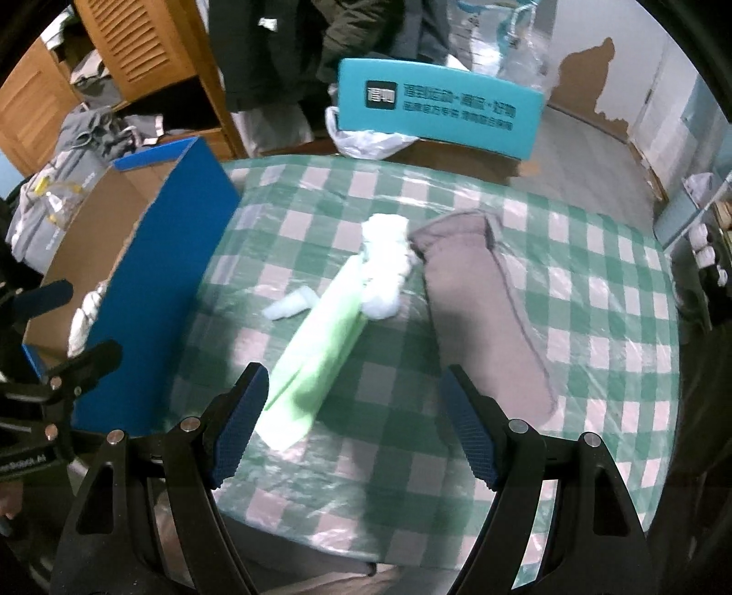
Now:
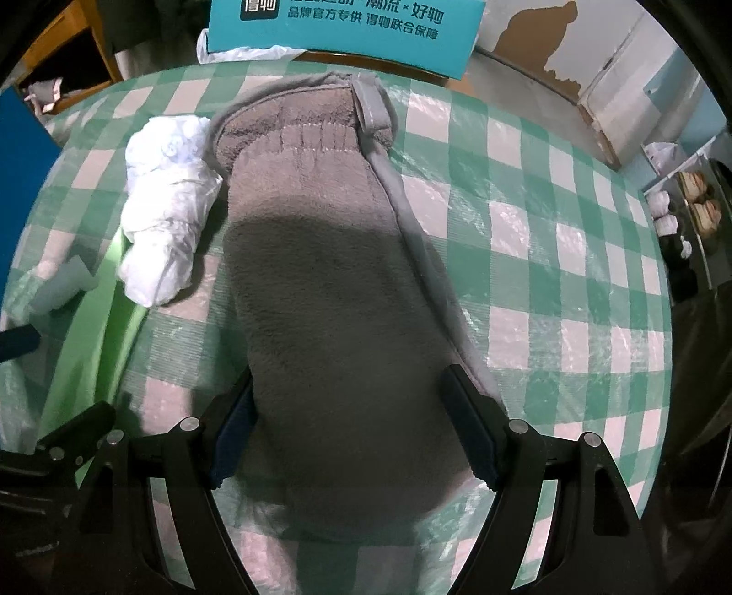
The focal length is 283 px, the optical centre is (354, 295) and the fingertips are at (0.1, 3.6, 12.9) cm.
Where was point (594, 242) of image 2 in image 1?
[614, 287]
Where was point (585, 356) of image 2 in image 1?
[606, 358]
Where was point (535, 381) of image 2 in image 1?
[574, 370]
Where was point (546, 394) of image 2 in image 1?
[581, 379]
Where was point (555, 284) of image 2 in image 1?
[586, 315]
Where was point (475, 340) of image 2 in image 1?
[540, 345]
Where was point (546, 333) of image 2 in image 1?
[580, 343]
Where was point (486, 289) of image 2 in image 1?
[546, 318]
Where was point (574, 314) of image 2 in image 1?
[599, 333]
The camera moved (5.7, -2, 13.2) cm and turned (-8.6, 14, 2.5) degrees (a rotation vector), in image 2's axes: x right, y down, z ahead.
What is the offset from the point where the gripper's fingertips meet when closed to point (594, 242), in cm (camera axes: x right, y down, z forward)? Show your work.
In image 1: (614, 287)
Lens distortion: too large to triangulate
Depth by eye ≈ 15.9 cm
Right of the camera ≈ 18.8 cm
Down from the camera ≈ -4.2 cm
From the fingertips = (right, down, depth) - fingertips = (18.8, -4.2, 15.9) - (0.1, 3.6, 12.9) = (18.7, -7.8, 3.0) cm
Would the fingertips close on that exact spot? no
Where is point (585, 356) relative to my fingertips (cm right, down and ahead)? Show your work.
In image 1: (606, 358)
Lens distortion: too large to triangulate
Depth by eye ≈ 14.2 cm
Right of the camera ≈ 15.8 cm
Down from the camera ≈ 4.1 cm
From the fingertips = (right, down, depth) - fingertips = (15.8, 4.1, 14.2) - (0.1, 3.6, 12.9) = (15.7, 0.5, 1.3) cm
Would the fingertips close on that exact spot? no
